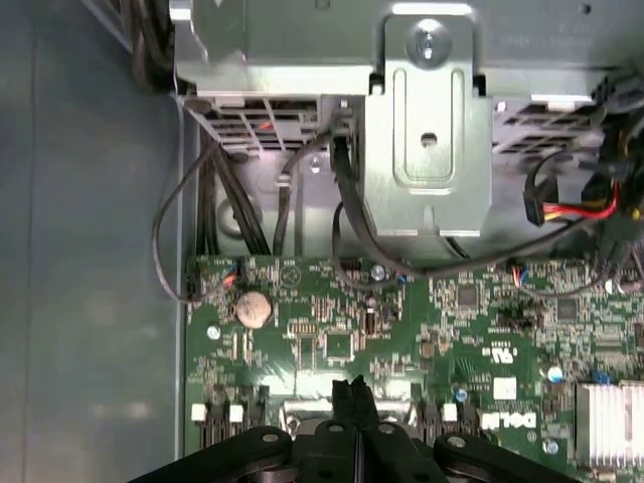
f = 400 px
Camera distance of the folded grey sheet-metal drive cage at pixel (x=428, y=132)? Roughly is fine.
6 inches
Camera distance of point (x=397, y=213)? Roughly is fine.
6 inches
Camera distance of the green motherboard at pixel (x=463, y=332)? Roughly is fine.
9 inches
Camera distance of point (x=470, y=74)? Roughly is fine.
6 inches
